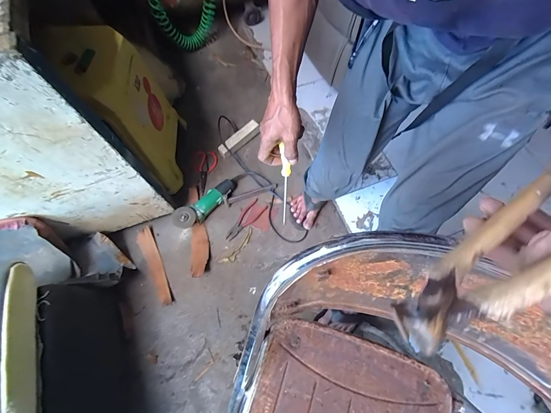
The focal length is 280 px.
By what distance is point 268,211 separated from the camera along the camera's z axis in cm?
110.2

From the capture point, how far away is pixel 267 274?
1009 mm

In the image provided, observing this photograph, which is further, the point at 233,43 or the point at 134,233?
the point at 233,43

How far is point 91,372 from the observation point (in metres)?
0.73

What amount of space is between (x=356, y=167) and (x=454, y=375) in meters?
0.77

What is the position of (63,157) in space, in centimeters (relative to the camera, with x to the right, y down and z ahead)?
(-45.5, -10.4, 61.2)

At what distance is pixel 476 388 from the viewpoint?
876 millimetres

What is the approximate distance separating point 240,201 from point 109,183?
469 mm

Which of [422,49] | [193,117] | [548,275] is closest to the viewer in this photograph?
[548,275]

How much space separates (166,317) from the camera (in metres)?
0.94

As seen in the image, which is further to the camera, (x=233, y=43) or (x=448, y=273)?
(x=233, y=43)

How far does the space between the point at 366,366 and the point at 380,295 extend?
249 millimetres

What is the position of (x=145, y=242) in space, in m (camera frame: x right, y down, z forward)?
(-0.472, 0.131, 1.036)

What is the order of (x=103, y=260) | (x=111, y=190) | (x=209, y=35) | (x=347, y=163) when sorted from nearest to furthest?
(x=347, y=163) → (x=111, y=190) → (x=103, y=260) → (x=209, y=35)

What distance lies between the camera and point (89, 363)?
73.8 cm

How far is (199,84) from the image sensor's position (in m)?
1.33

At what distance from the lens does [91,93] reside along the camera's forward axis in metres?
0.71

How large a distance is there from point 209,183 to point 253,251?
0.33 meters

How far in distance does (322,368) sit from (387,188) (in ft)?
2.60

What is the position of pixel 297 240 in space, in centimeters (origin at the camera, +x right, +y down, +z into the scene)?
(8.3, 12.9, 105.9)

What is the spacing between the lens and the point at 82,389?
2.247ft

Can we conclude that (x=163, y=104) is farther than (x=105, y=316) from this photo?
Yes

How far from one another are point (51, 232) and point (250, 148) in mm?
735
